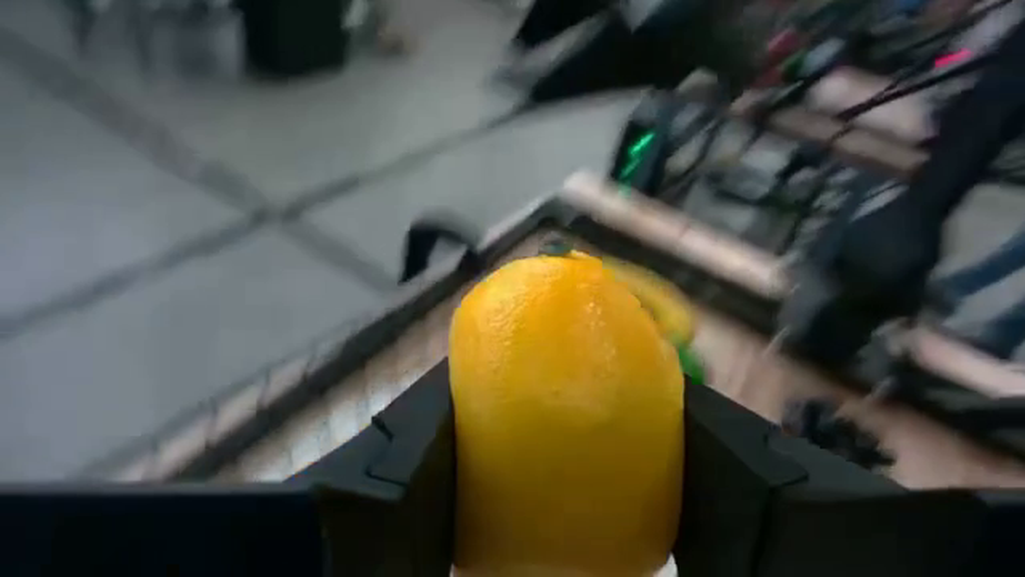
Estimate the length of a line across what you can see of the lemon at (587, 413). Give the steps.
Actual size ≈ 3.6 cm
Endpoints: (455, 413), (681, 413)
Size in the image = 681 - 455 = 226 px
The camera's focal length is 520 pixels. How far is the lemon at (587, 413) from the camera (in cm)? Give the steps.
Distance = focal length · actual size / size in the image = 520 · 3.6 / 226 = 8.3 cm
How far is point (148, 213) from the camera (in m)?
1.946
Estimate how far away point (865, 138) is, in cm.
139.1
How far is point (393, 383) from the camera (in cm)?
43.8
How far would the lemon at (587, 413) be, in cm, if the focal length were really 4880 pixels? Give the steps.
Distance = focal length · actual size / size in the image = 4880 · 3.6 / 226 = 77.7 cm
